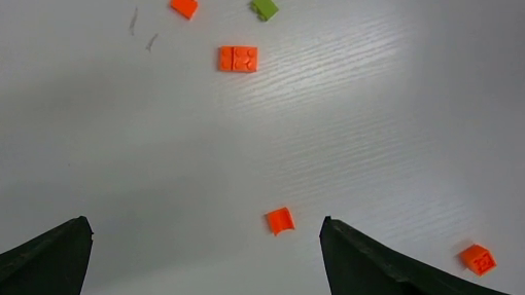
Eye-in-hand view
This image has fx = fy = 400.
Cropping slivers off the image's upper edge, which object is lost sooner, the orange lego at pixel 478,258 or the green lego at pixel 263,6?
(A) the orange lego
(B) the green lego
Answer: (B)
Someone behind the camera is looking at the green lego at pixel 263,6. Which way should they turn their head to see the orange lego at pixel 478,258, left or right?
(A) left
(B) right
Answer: (B)
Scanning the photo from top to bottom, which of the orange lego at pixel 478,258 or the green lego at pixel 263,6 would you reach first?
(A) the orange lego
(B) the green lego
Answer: (B)
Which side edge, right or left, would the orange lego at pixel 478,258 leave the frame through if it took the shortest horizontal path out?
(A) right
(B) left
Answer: (A)
